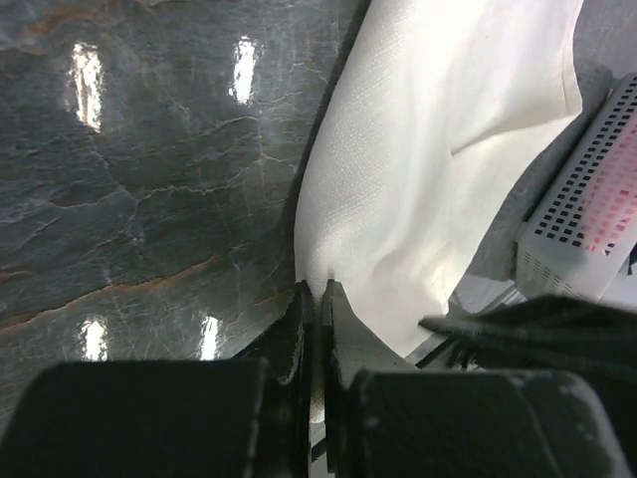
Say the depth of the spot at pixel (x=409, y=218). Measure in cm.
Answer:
20.9 cm
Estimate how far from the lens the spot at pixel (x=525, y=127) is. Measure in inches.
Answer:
10.3 in
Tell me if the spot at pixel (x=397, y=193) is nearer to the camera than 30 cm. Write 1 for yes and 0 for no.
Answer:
1
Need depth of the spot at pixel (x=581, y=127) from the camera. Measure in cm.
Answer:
47.5 cm
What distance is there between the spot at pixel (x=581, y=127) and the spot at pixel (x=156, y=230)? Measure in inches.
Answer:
21.0 in
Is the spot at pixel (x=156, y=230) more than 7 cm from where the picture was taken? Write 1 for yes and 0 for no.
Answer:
1
